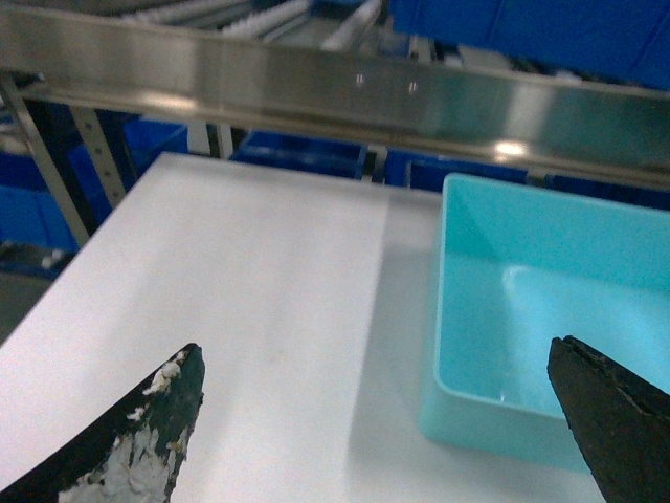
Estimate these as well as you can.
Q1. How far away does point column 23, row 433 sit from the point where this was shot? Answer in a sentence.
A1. The camera is 12.7 inches from point column 23, row 433.

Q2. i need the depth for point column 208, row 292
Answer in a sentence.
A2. It's about 16.7 inches away.

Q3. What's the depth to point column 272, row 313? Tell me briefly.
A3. Depth: 16.2 inches.

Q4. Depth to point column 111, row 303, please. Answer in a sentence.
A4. I'd estimate 16.1 inches.

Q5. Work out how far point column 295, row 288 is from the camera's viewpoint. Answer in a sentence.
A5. I'd say 17.1 inches.

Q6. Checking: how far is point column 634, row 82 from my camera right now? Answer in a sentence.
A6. Its depth is about 23.8 inches.

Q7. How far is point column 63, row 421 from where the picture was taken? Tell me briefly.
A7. Estimated at 13.0 inches.

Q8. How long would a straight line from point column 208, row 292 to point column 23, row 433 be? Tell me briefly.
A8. About 7.1 inches apart.

